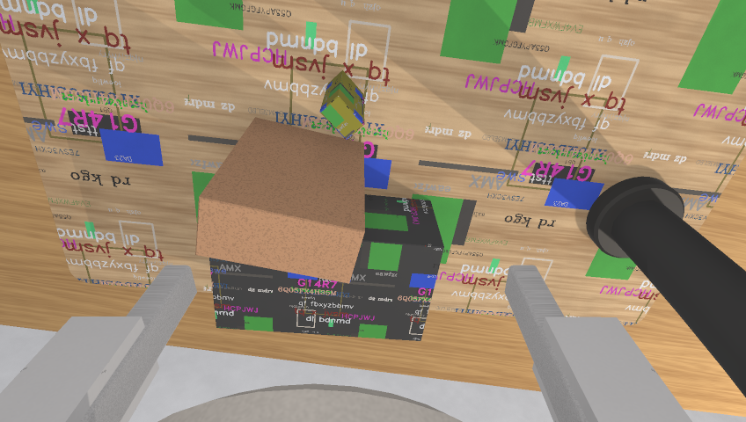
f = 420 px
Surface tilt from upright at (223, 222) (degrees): 90
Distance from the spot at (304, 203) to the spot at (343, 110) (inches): 3
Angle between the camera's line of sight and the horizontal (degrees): 60
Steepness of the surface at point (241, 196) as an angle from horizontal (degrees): 90
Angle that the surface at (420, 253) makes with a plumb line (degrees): 90
